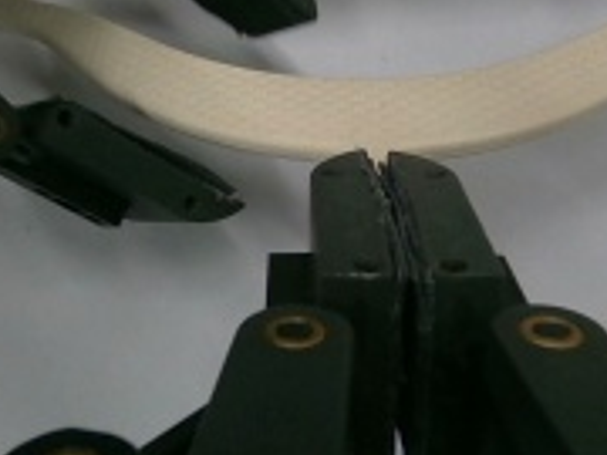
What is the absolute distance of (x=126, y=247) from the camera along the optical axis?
151 millimetres

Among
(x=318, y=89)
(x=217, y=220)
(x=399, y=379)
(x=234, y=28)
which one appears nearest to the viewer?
(x=399, y=379)

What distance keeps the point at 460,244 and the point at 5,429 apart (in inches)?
3.95

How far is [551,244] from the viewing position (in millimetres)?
145

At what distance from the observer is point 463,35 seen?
16.5 cm

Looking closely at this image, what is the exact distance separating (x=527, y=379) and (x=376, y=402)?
0.019 m

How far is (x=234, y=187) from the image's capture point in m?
0.154

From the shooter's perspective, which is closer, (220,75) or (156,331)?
(220,75)

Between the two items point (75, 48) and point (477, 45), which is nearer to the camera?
point (75, 48)

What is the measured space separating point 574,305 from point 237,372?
0.095m

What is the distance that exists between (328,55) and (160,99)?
6.3 cm

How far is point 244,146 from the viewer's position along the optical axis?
0.357 feet

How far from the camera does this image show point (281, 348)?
0.066m

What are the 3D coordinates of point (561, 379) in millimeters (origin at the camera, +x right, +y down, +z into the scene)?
(22, 13, 63)

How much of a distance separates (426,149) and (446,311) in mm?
39

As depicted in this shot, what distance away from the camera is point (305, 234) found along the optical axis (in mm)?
149

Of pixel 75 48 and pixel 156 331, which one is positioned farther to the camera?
pixel 156 331

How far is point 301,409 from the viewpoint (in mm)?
60

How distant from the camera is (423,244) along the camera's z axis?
0.256ft

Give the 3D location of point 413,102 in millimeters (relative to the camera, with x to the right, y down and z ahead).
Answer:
(17, -19, 109)

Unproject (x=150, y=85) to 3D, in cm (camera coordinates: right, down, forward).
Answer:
(-2.4, -2.2, 11.4)

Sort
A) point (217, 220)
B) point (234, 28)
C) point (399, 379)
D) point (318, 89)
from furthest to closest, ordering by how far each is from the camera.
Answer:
1. point (234, 28)
2. point (217, 220)
3. point (318, 89)
4. point (399, 379)

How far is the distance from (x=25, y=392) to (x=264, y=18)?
88 mm
